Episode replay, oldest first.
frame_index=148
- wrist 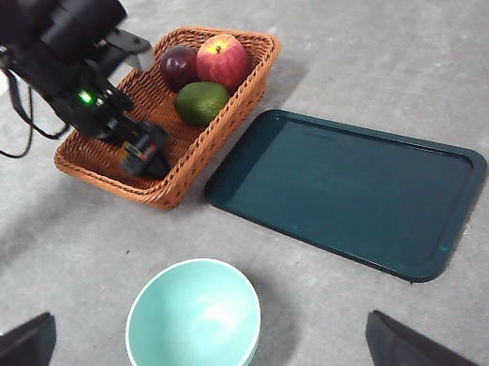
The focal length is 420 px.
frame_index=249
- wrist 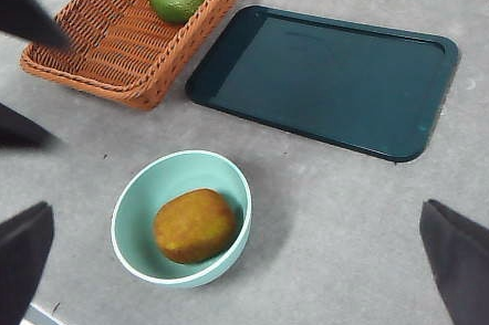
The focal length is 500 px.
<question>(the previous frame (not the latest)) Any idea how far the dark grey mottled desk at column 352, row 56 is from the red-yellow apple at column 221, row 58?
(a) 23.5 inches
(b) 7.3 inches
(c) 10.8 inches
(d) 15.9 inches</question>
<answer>b</answer>
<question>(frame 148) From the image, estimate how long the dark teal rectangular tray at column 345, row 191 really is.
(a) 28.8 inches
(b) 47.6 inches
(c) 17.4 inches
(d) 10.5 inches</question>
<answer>d</answer>
